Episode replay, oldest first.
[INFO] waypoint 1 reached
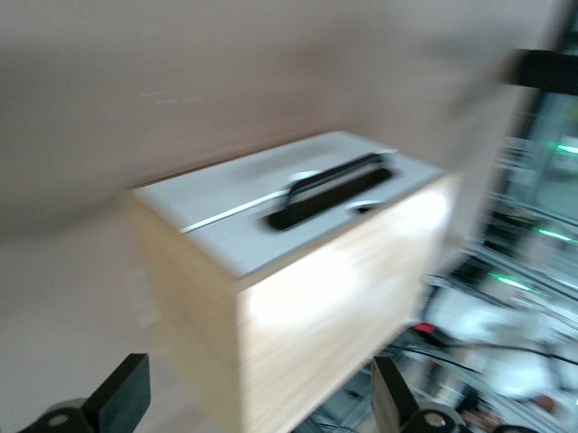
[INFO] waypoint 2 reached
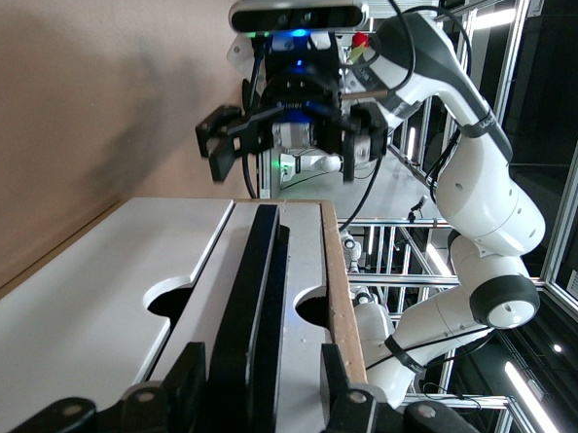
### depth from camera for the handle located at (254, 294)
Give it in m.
0.177

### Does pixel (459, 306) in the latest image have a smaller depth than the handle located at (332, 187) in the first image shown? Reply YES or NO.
NO

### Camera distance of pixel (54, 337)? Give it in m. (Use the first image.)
0.405

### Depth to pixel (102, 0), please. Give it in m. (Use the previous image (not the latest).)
0.315

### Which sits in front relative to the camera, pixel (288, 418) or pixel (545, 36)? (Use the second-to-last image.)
pixel (288, 418)

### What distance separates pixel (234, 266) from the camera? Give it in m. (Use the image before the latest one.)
0.297

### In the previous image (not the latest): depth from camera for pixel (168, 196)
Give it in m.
0.396

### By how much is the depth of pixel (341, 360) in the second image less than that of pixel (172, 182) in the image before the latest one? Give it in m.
0.279

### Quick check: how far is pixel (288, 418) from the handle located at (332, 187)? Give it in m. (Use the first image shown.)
0.265

